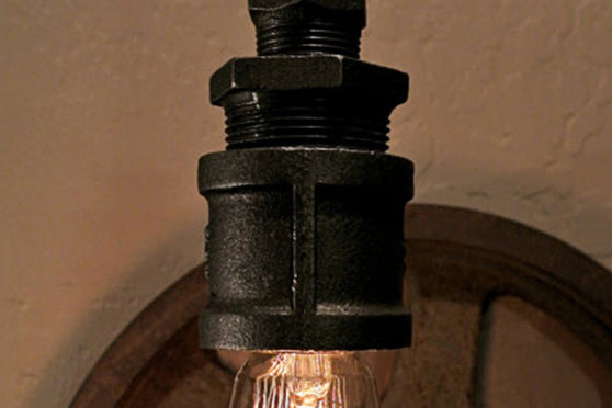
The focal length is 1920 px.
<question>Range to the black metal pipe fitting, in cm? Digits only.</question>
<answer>49.4</answer>
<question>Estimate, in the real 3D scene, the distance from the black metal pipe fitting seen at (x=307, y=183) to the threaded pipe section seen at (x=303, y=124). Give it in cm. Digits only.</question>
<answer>1.6</answer>
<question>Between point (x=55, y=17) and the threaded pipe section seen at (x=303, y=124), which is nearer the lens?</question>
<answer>threaded pipe section seen at (x=303, y=124)</answer>
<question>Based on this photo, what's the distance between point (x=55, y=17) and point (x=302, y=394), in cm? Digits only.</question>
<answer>16.6</answer>
